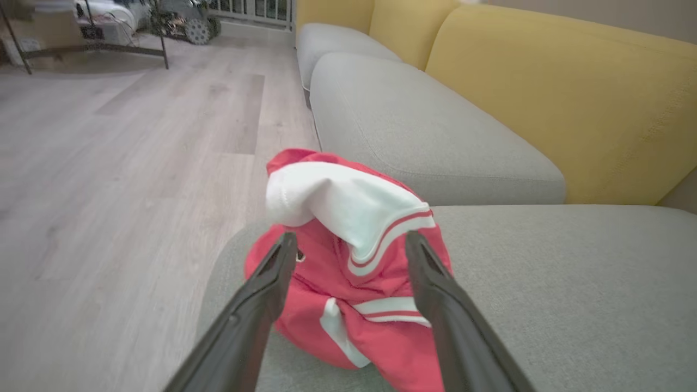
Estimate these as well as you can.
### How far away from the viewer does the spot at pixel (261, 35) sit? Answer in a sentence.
In this image, the depth of the spot at pixel (261, 35) is roughly 123.8 inches.

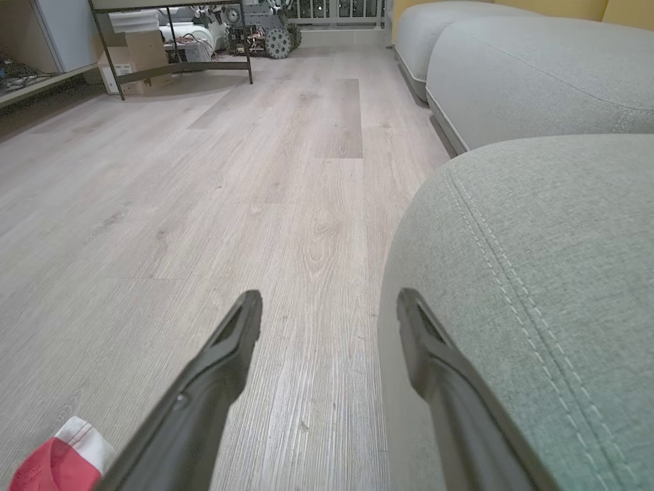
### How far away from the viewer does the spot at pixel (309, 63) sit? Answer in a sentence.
In this image, the depth of the spot at pixel (309, 63) is roughly 100.6 inches.

